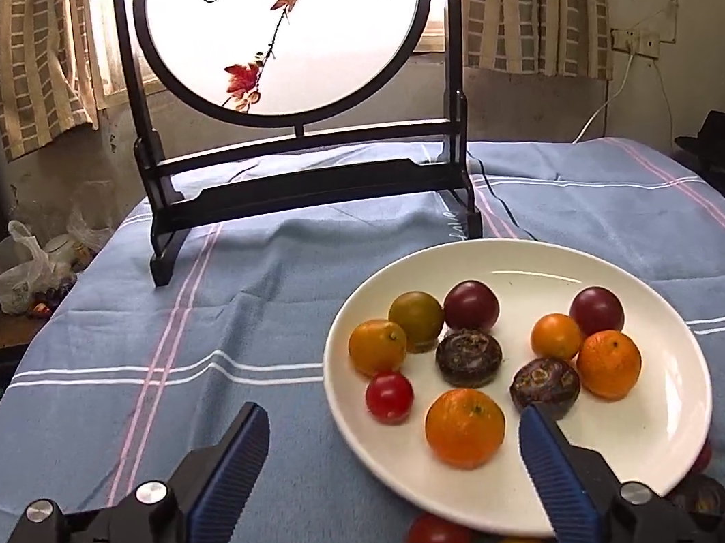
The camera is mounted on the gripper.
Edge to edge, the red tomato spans 0.028 meters.
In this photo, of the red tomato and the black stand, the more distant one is the black stand.
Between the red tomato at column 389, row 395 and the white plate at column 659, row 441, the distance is 0.168 meters.
